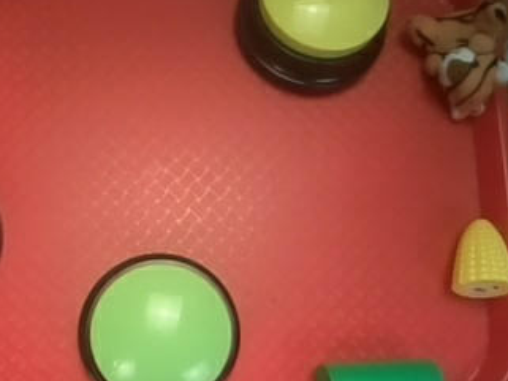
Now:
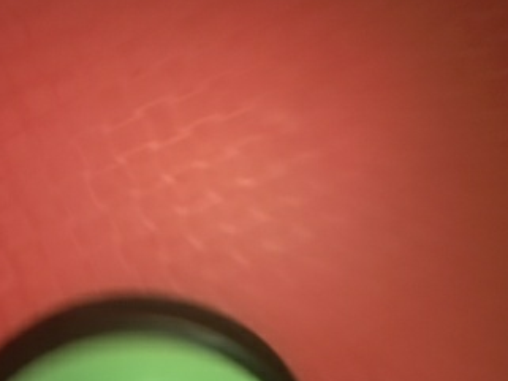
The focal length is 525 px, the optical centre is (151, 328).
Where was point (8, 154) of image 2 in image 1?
[63, 229]
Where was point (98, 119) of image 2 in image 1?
[91, 202]
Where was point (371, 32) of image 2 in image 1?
[182, 120]
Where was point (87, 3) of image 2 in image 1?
[69, 160]
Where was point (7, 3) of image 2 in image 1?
[39, 174]
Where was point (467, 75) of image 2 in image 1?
[231, 116]
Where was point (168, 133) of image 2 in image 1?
[120, 196]
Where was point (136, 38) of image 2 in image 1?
[93, 165]
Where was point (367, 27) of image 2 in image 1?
[180, 118]
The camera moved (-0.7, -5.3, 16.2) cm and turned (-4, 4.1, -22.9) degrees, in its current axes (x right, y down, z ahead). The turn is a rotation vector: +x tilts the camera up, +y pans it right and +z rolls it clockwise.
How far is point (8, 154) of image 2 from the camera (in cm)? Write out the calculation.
Same point in image 1: (63, 229)
Lens distortion: small
Without the rotation = (63, 229) rotated by (4, -4.1, 22.9) degrees = (77, 155)
Disparity in x = 77 - 8 = 69 px
Pixels from centre = 77 - 151 = -74 px
Depth = (focal length · move right - pixels from centre · move ahead) / disparity = (525 · (-0.7) - (-74) · 16.2) / 69 = (-367.5 - (-1198.8)) / 69 = 831.3 / 69 = 12.0 cm
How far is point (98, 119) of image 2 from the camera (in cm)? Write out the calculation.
Same point in image 1: (91, 202)
Lens distortion: small
Without the rotation = (91, 202) rotated by (4, -4.1, 22.9) degrees = (115, 141)
Disparity in y = 141 - 119 = 22 px
Pixels from centre = 141 - 328 = -187 px
Depth = (focal length · move down - pixels from centre · move ahead) / disparity = (525 · (-5.3) - (-187) · 16.2) / 22 = (-2782.5 - (-3029.4)) / 22 = 246.9 / 22 = 11.2 cm
